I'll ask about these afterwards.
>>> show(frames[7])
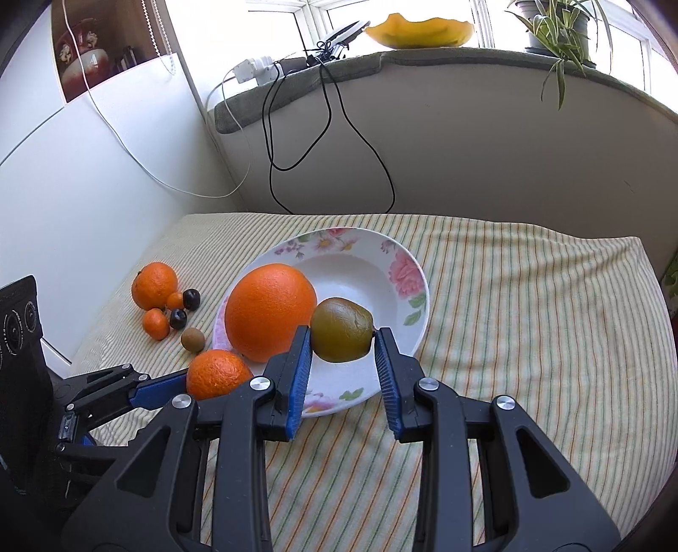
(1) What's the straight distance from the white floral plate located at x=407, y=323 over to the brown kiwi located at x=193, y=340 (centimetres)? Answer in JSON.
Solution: {"answer_cm": 20.0}
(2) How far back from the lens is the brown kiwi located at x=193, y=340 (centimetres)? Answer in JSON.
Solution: {"answer_cm": 22.2}
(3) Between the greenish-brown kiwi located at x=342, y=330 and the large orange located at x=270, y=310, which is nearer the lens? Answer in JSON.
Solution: {"answer": "greenish-brown kiwi"}
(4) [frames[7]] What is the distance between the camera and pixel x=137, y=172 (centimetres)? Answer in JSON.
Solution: {"answer_cm": 39.9}
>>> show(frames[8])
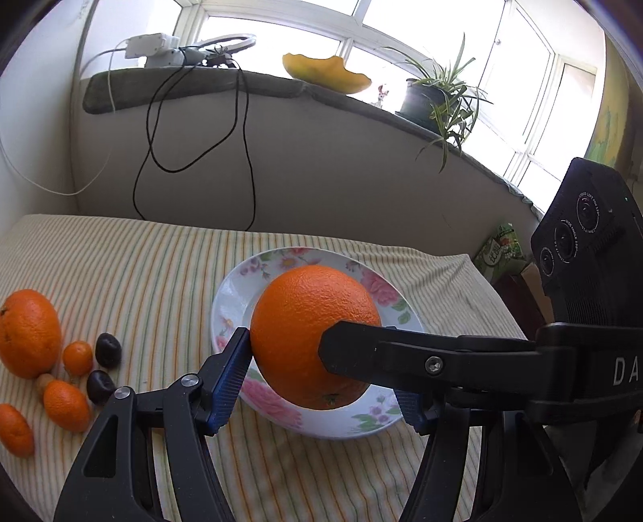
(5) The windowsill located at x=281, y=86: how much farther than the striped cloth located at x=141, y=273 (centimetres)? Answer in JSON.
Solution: {"answer_cm": 13.3}
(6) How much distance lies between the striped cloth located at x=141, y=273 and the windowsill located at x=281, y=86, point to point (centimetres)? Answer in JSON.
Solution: {"answer_cm": 34.9}
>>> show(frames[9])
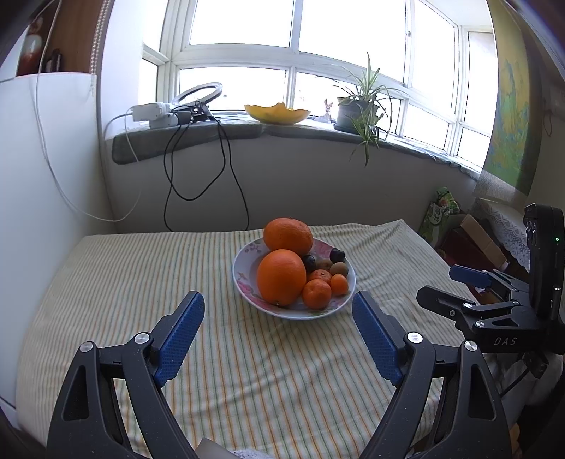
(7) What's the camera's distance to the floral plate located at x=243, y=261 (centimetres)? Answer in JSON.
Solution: {"answer_cm": 31.9}
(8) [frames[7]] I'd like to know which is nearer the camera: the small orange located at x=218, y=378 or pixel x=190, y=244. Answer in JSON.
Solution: {"answer": "small orange located at x=218, y=378"}
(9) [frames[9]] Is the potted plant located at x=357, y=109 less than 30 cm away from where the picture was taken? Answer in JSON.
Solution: {"answer": false}
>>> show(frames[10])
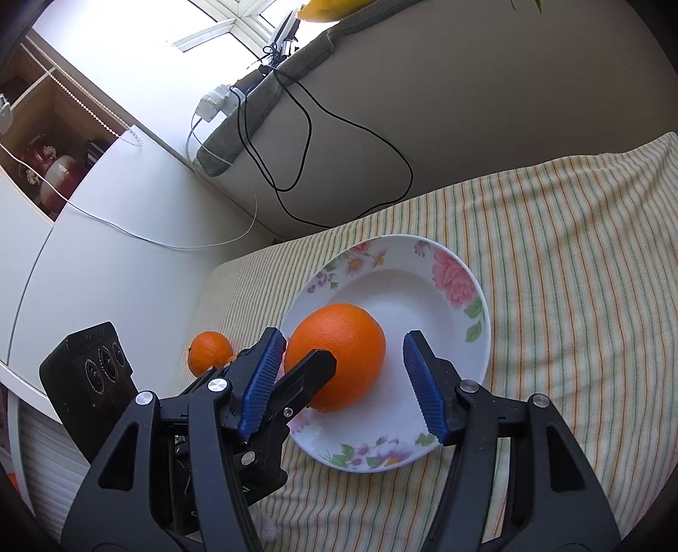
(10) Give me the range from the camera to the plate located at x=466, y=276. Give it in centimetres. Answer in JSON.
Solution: {"answer_cm": 14.8}
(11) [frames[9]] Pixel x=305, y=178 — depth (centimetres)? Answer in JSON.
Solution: {"answer_cm": 60.4}
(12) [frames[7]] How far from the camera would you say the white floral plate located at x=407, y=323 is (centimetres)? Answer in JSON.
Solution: {"answer_cm": 17.2}
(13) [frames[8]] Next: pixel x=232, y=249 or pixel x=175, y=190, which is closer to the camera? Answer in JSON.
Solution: {"answer": "pixel x=232, y=249"}
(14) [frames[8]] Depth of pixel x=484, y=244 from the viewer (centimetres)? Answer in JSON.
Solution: {"answer_cm": 72.0}
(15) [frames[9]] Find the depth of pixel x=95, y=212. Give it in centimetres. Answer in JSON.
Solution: {"answer_cm": 42.5}
